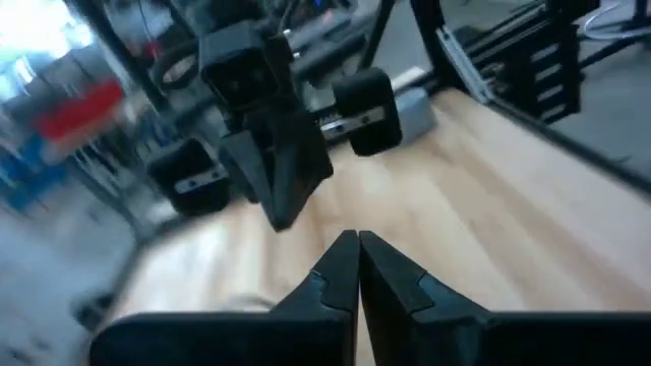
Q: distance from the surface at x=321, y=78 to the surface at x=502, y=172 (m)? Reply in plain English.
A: In the real scene, the surface at x=321, y=78 and the surface at x=502, y=172 are separated by 0.821 meters, point to point.
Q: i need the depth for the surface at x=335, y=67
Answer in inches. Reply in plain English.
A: In camera coordinates, the surface at x=335, y=67 has a depth of 42.9 inches.
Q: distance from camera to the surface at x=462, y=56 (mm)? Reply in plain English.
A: The surface at x=462, y=56 lies at roughly 544 millimeters from the camera.
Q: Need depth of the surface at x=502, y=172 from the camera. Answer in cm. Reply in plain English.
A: Relative to the camera, the surface at x=502, y=172 sits at a depth of 39.1 centimeters.
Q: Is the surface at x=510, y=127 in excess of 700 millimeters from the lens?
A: No
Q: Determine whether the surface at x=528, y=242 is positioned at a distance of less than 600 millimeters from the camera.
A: Yes
